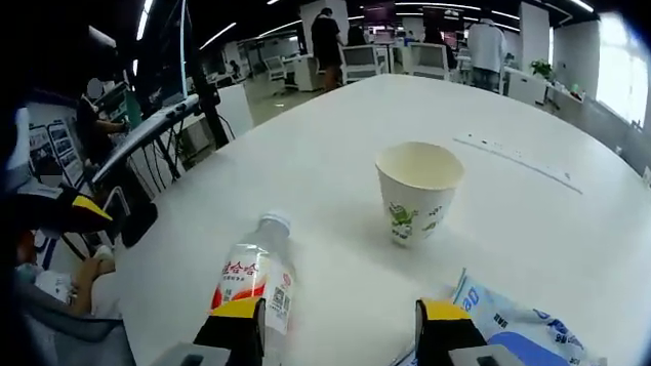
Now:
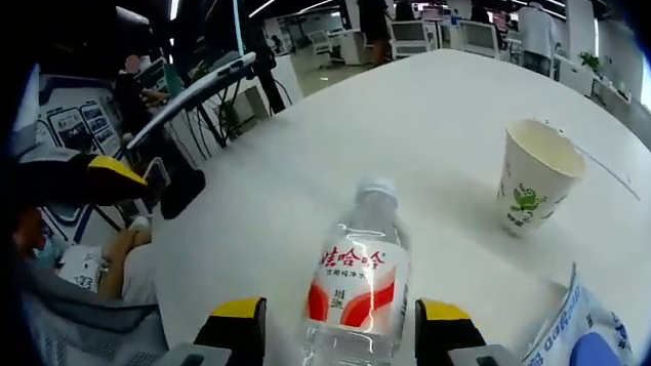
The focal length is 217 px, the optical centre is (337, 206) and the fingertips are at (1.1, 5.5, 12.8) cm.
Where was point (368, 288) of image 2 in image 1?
[245, 288]
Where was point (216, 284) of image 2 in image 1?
[168, 308]
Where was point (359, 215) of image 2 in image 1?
[255, 237]
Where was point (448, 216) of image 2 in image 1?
[342, 236]
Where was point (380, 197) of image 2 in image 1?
[273, 223]
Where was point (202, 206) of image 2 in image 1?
[155, 238]
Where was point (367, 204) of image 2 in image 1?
[263, 229]
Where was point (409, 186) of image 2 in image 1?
[316, 212]
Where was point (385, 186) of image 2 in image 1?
[276, 214]
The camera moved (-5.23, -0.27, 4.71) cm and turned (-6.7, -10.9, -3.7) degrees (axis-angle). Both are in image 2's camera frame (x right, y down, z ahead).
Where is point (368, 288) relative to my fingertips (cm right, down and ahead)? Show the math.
Match in image 1: (245, 288)
Lens distortion: too large to triangulate
Estimated depth ≈ 9.5 cm
Right of the camera ≈ 1.5 cm
Down from the camera ≈ 3.8 cm
Offset = (right, down, depth) - fingertips = (1.5, 3.8, 9.5) - (1.1, 5.5, 12.8) = (0.4, -1.7, -3.3) cm
Would the fingertips close on that exact spot? maybe
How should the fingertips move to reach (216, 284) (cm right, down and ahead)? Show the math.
Match in image 1: (168, 308)
Lens distortion: too large to triangulate
Estimated depth ≈ 17.7 cm
Right of the camera ≈ -11.7 cm
Down from the camera ≈ 7.6 cm
Offset = (right, down, depth) - fingertips = (-11.7, 7.6, 17.7) - (1.1, 5.5, 12.8) = (-12.8, 2.1, 4.9) cm
Would the fingertips close on that exact spot? no
